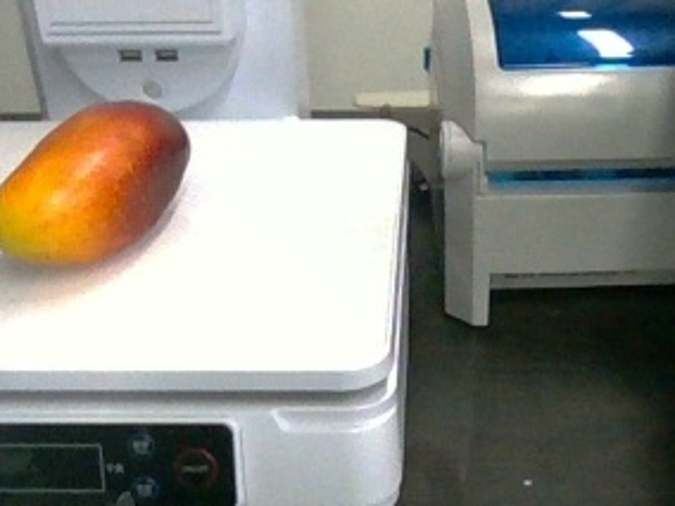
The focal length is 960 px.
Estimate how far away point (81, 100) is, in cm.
66.7
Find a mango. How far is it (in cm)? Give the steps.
Pixel: (101, 181)
Opposite edges: (43, 138), (141, 236)
Apparent size = sqrt((141 - 43)^2 + (236 - 138)^2) = 139 px
True size ≈ 5.9 cm
Depth = focal length * true size / apparent size = 960 * 5.9 / 139 = 40.7 cm
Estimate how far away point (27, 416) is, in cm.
36.2
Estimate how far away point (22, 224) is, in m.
0.40
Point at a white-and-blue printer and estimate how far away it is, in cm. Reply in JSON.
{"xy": [602, 93], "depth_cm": 49.0}
